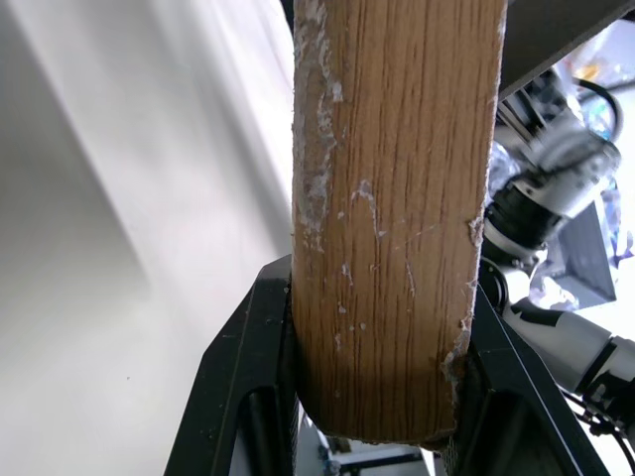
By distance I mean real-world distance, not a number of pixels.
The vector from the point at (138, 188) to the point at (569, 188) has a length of 0.31 metres.
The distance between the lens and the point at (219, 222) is 0.24 metres.
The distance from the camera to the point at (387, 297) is 0.06 metres.
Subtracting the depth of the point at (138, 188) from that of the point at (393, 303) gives -0.11 metres.
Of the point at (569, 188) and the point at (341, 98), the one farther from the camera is the point at (569, 188).
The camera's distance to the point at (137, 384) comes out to 0.14 metres.
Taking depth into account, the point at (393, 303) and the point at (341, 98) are 0.03 metres apart.
